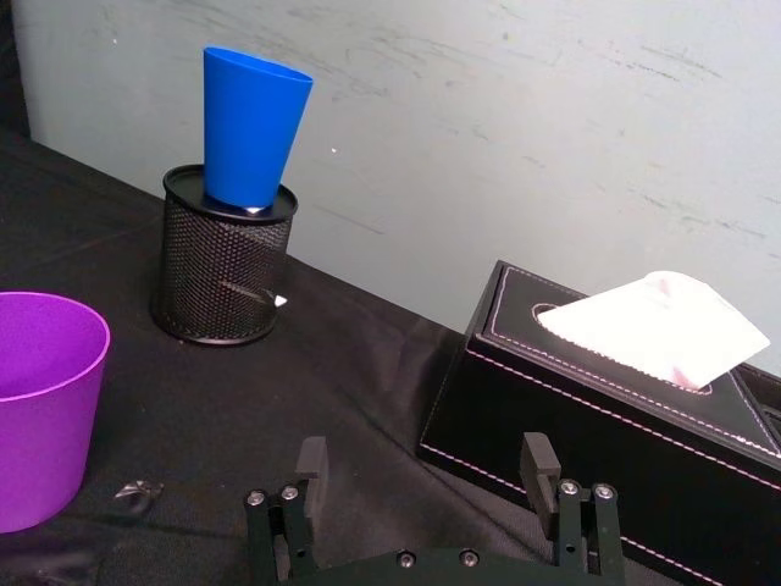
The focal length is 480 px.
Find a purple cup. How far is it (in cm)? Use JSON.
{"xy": [55, 338], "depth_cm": 20.0}
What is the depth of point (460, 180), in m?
0.647
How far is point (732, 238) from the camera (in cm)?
56.2
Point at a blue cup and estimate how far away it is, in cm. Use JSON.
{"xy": [256, 97], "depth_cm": 25.8}
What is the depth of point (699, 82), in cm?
51.9
